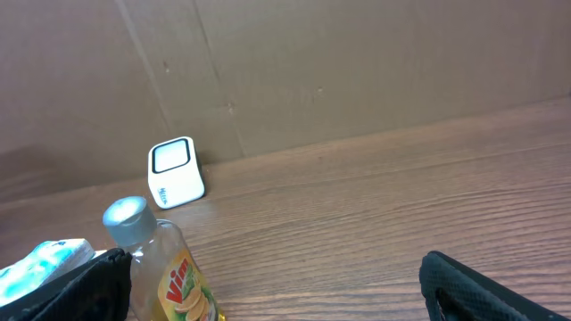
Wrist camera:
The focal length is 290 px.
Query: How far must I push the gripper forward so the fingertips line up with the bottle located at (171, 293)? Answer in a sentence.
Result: In the pointing direction, the distance still to close between the jaws and the bottle located at (171, 293) is 8.6 centimeters.
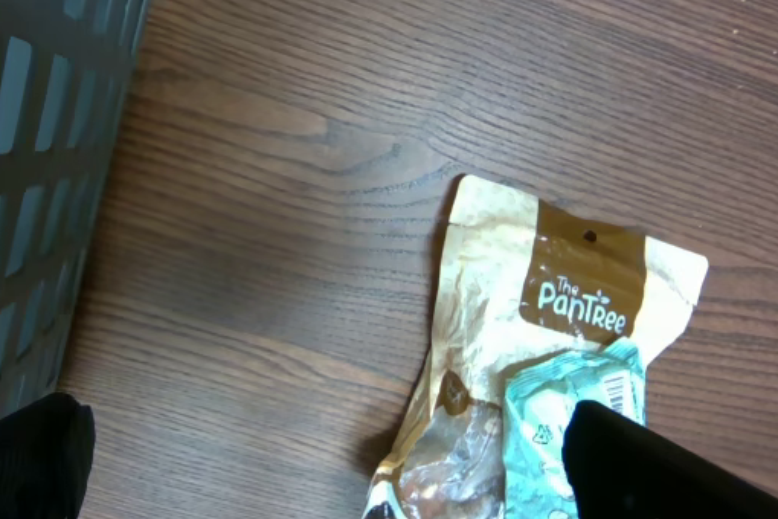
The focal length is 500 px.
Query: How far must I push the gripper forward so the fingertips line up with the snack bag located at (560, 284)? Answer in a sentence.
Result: In the pointing direction, the distance still to close between the jaws and the snack bag located at (560, 284) is 14.5 centimeters.
